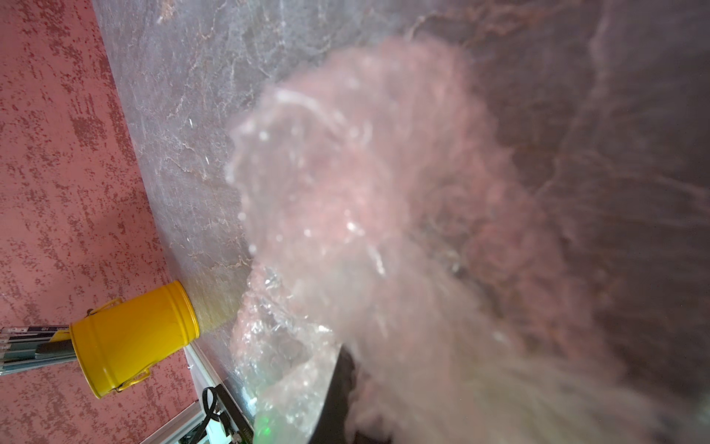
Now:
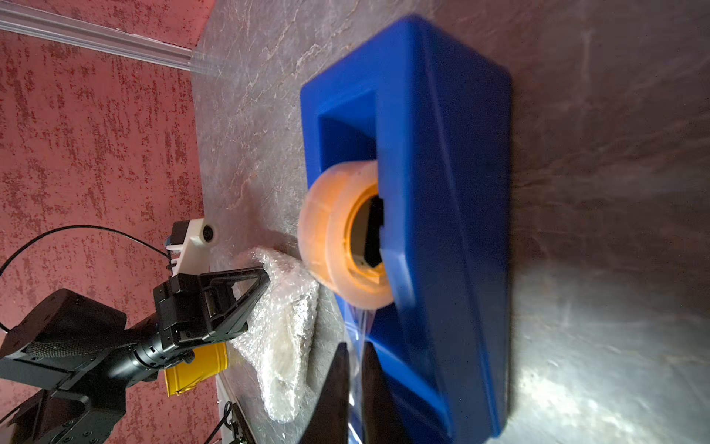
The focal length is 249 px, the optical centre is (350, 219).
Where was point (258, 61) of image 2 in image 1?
out of view
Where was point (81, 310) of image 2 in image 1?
out of view
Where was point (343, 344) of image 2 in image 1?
moved
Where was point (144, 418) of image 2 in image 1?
[73, 409]
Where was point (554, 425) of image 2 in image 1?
out of view
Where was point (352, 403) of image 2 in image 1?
moved
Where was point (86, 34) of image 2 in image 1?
out of view
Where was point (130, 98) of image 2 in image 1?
out of view
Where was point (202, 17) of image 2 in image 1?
out of view
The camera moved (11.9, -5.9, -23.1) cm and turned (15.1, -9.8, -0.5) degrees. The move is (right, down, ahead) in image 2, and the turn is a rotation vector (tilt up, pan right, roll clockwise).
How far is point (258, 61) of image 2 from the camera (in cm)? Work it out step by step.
Match in image 1: out of view, so can't triangulate
Depth by eye ≈ 30.3 cm
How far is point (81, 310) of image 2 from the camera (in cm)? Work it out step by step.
Match in image 1: out of view, so can't triangulate
Depth by eye ≈ 24.2 cm
